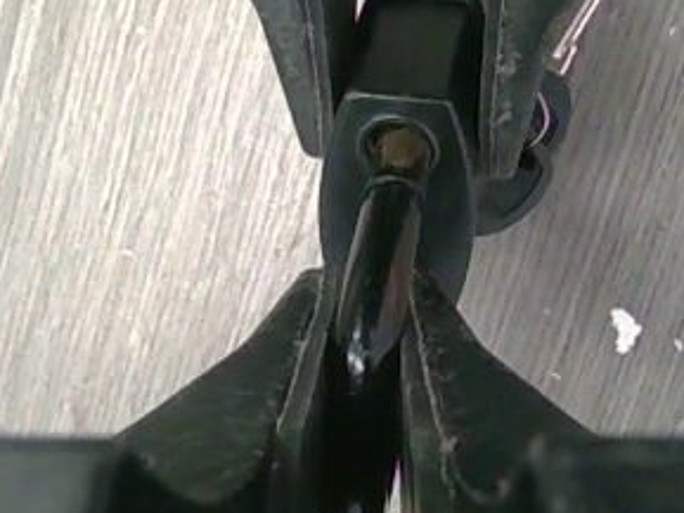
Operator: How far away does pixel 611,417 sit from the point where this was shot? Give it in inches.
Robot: 8.6 inches.
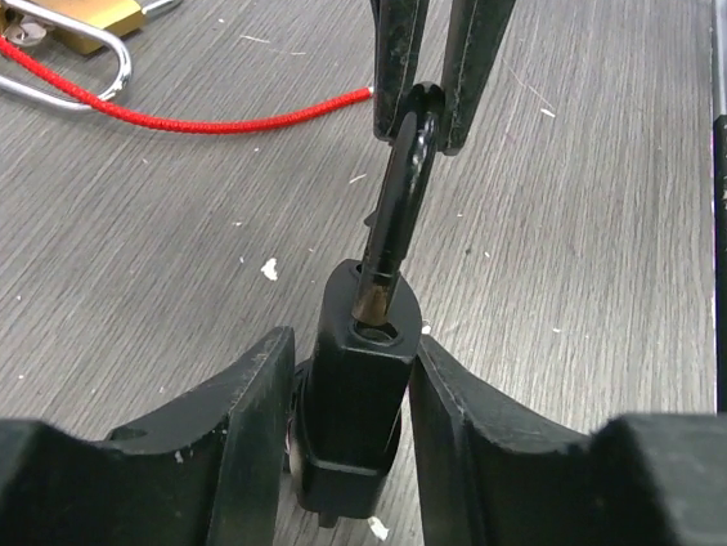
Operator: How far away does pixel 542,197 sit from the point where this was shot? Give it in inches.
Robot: 9.9 inches.
